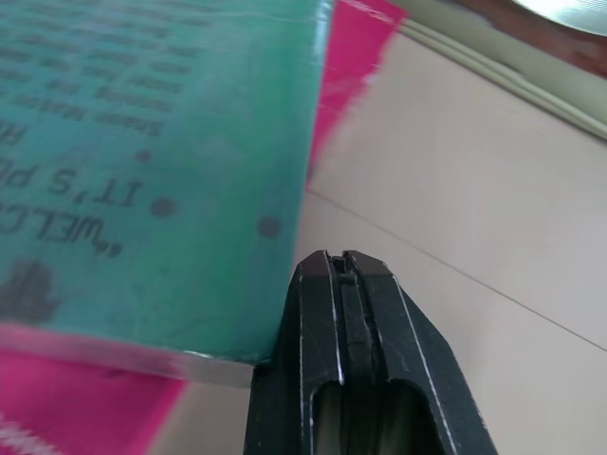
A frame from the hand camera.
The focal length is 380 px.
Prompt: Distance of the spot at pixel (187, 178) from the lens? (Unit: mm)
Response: 79

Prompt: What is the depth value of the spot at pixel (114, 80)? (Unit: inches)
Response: 3.5

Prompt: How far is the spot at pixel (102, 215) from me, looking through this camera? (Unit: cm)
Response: 7.1

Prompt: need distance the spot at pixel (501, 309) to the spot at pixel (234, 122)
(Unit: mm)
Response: 110

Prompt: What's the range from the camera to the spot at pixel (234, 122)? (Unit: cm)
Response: 9.0

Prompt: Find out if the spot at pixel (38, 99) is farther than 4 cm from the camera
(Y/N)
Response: Y

